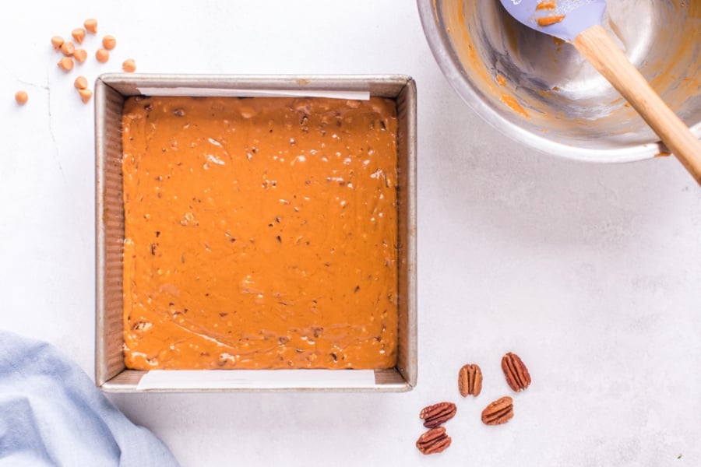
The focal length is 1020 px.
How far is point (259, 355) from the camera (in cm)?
74.4
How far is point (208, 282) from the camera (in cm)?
74.0
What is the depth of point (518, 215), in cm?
77.7
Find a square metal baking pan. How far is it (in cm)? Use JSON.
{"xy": [114, 225], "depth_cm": 72.6}
